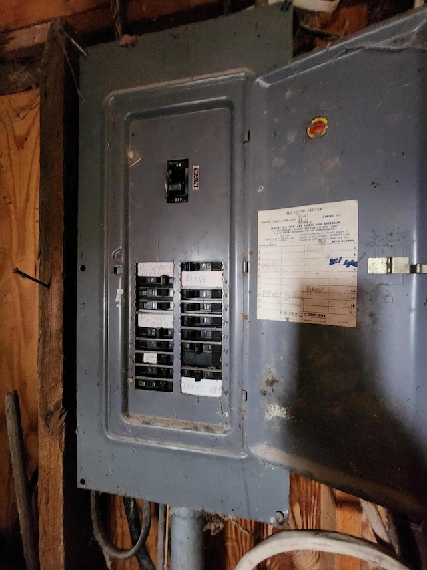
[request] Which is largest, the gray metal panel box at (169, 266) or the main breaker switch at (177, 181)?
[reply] the gray metal panel box
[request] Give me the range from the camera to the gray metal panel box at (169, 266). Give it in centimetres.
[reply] 53.6 centimeters
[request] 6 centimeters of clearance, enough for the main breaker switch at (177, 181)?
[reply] yep
